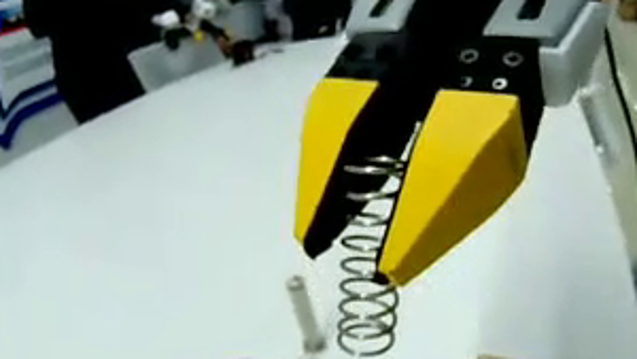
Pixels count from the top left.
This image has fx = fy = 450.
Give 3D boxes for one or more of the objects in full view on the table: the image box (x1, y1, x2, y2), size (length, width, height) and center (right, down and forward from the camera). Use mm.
metal cylinder: [287, 276, 325, 353]; [13, 7, 55]; [-8, 91, 279] mm

